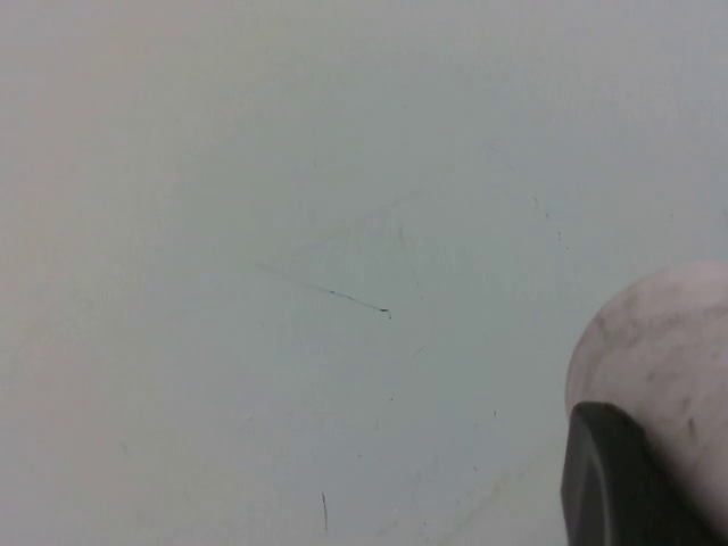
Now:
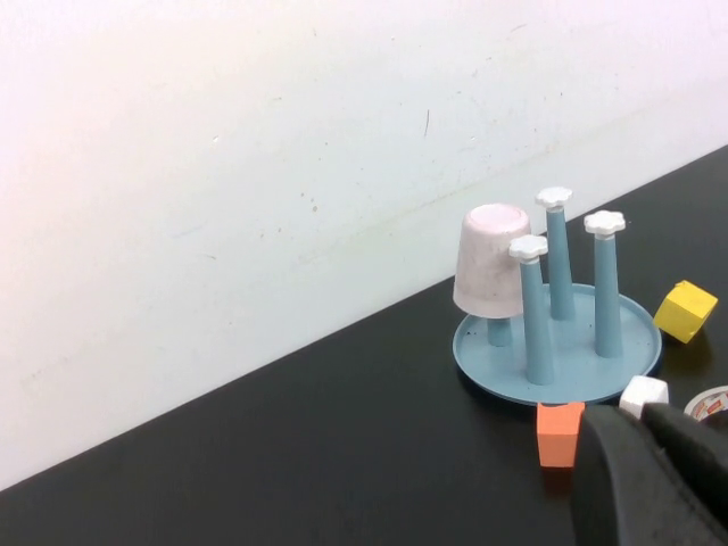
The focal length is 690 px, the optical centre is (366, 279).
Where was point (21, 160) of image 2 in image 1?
out of view
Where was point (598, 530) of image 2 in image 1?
on the gripper
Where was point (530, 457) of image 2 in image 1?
out of view
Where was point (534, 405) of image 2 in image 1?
out of view
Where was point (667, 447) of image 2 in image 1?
on the gripper
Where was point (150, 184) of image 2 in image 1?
out of view
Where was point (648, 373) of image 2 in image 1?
out of view
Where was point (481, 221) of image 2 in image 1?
out of view
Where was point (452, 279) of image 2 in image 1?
out of view
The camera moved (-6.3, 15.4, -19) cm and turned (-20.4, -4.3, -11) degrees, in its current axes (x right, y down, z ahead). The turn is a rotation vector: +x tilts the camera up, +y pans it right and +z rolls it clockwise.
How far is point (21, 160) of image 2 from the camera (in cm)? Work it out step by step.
Match in image 1: out of view, so can't triangulate
Estimated depth ~ 55.6 cm
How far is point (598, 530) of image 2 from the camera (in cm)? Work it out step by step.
Match in image 1: it moves with the camera, so can't triangulate
Estimated depth ~ 10.1 cm
